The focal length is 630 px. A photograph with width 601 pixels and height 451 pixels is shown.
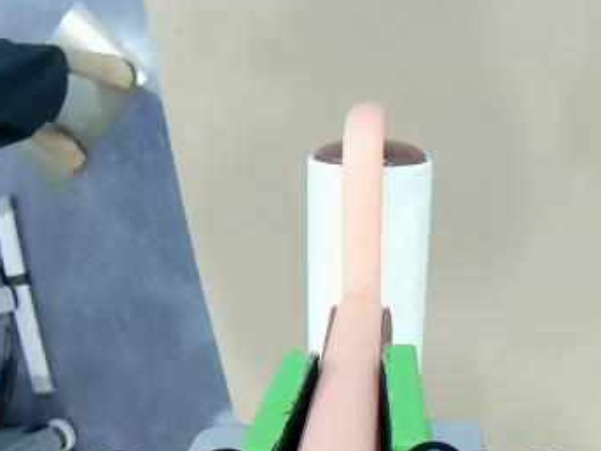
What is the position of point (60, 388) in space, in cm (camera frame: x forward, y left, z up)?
(150.8, 61.5, -41.5)

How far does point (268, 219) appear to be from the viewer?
43.1 cm

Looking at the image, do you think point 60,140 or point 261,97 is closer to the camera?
point 261,97

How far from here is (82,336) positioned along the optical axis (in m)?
1.482

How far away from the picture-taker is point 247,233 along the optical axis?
1.429ft

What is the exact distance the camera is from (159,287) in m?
1.424

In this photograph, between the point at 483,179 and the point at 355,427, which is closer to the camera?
the point at 355,427

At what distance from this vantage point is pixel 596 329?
378mm

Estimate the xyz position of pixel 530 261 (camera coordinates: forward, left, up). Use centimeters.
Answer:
(38.7, -14.6, -2.3)

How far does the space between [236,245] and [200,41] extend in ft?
0.488

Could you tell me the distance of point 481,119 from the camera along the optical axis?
39.1cm

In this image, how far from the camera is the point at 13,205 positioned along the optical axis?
1.521 meters

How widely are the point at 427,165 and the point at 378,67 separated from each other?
20.8 cm

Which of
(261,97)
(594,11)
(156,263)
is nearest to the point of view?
(594,11)

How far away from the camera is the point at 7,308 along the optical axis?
1.463 meters

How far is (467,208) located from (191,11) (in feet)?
0.792

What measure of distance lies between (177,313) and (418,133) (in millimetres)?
1107

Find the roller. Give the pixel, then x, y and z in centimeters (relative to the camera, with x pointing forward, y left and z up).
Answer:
(369, 245), at (18.8, -2.0, -0.6)
